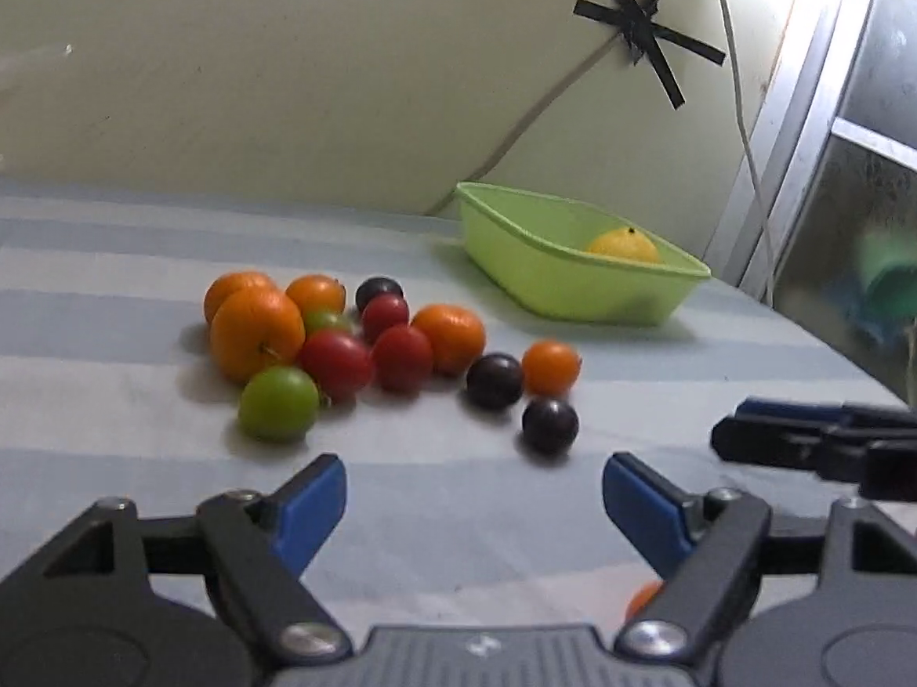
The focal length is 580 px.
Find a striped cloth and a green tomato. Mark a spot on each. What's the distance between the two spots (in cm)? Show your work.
Striped cloth: pixel (27, 369), depth ≈ 19.2 cm
Green tomato: pixel (279, 404), depth ≈ 20.2 cm
Difference in the image plane ≈ 12.1 cm
Depth difference = 20.2 − 19.2 = 1.0 cm
Total distance = √(difference in the image plane² + depth difference²) = √(12.1² + 1.0²) = 12.1 cm
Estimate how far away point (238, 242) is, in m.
0.374
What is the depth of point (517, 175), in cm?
61.0
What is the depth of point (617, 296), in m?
0.396
